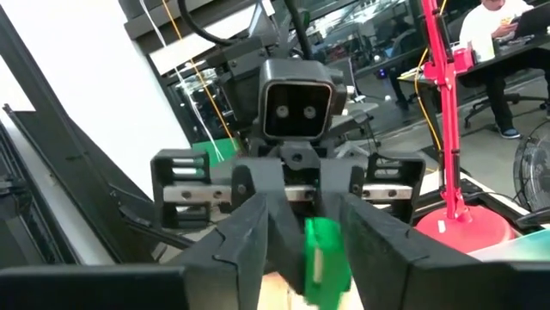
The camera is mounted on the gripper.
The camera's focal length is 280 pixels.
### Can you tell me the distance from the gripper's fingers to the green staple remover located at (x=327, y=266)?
2.6 cm

